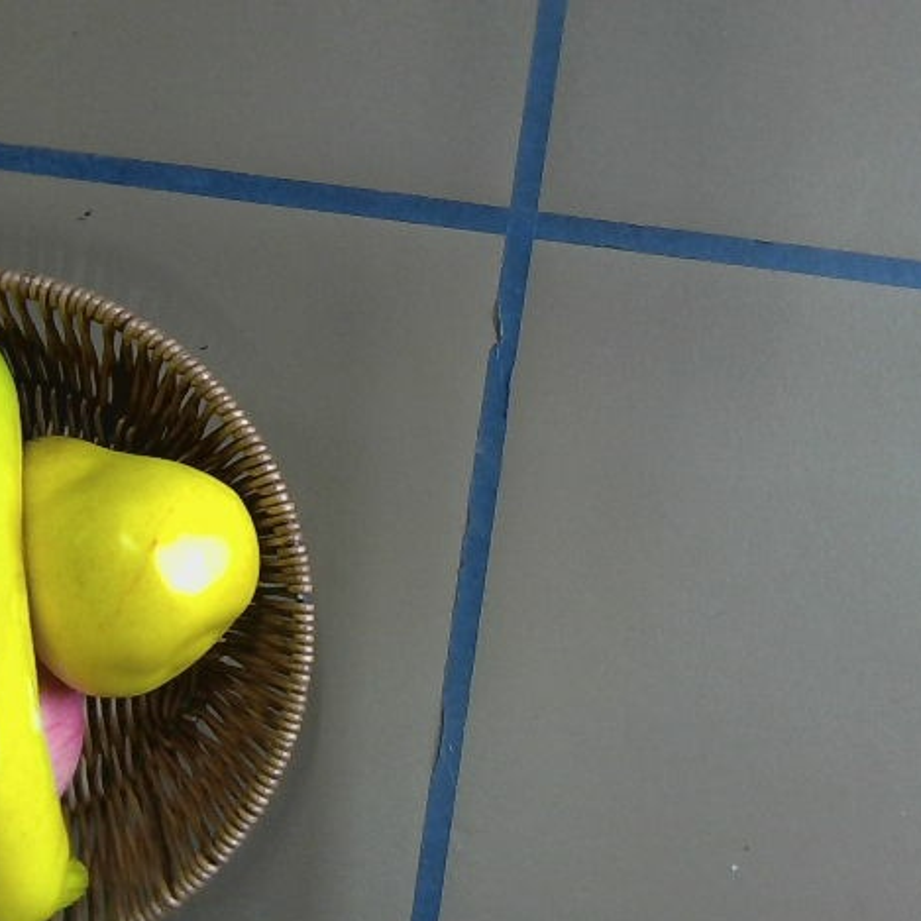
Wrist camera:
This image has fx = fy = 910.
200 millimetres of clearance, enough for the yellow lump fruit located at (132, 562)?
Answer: yes
